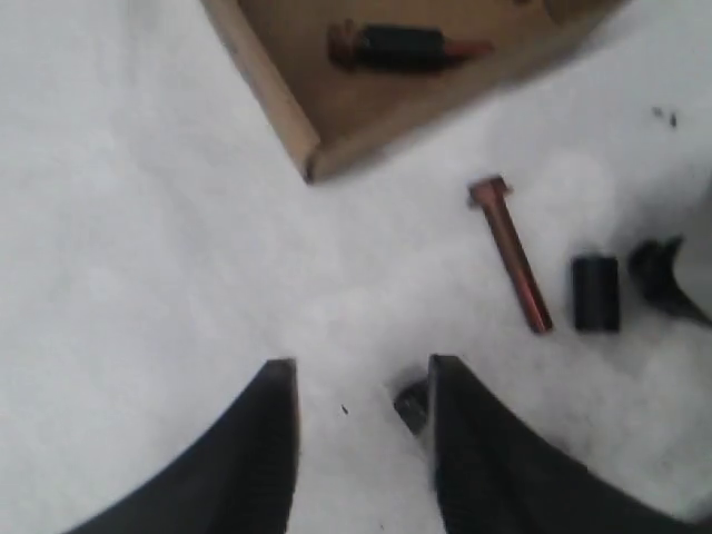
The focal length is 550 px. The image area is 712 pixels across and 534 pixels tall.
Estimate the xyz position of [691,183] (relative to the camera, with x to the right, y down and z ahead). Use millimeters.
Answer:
(150, -27, 248)

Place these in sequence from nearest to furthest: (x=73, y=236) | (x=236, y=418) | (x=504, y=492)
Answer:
(x=504, y=492), (x=236, y=418), (x=73, y=236)

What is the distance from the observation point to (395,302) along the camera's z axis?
22.6 centimetres

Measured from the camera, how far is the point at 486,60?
0.667 feet

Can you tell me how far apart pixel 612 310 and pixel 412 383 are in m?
0.086

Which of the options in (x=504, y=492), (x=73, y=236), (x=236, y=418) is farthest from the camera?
(x=73, y=236)

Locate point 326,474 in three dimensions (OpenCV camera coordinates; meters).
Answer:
(-0.012, 0.090, 0.216)

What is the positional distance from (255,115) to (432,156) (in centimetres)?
7.6

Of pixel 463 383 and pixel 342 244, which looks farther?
pixel 342 244

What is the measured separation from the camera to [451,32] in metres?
0.242

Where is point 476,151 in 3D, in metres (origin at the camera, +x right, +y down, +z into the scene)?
(0.052, -0.039, 0.237)

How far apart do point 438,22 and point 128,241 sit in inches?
6.28

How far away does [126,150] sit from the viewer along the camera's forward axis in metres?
0.219

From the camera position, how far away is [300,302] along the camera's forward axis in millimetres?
221

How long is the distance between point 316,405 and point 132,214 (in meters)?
0.104

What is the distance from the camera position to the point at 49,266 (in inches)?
8.28

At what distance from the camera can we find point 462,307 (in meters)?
0.229

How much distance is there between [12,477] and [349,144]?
173 mm

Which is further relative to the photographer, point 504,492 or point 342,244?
point 342,244

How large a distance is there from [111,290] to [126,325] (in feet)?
0.047

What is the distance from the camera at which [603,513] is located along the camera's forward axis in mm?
63

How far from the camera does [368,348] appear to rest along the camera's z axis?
0.223 metres
